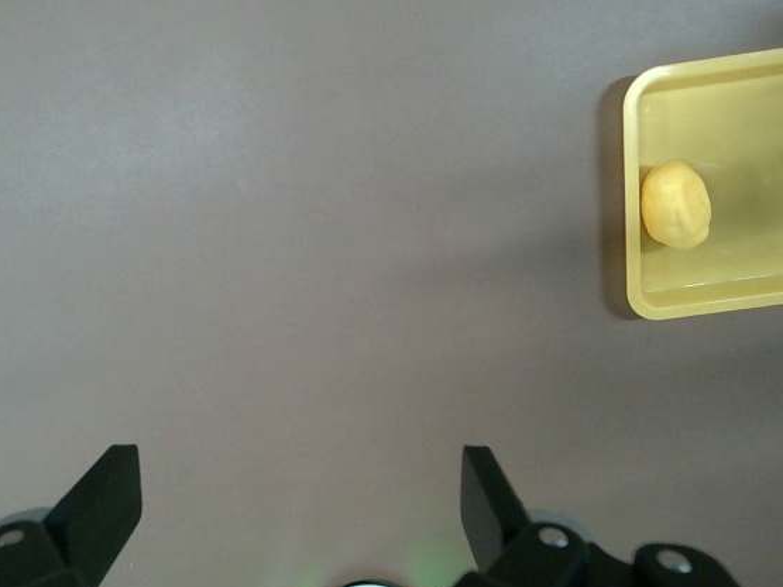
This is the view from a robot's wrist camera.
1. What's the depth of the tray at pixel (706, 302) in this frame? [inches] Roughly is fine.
around 23 inches
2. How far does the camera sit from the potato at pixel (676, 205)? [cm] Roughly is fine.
around 53 centimeters
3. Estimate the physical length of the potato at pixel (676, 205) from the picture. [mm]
around 87 millimeters
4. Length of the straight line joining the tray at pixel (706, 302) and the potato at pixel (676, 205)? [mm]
around 131 millimeters
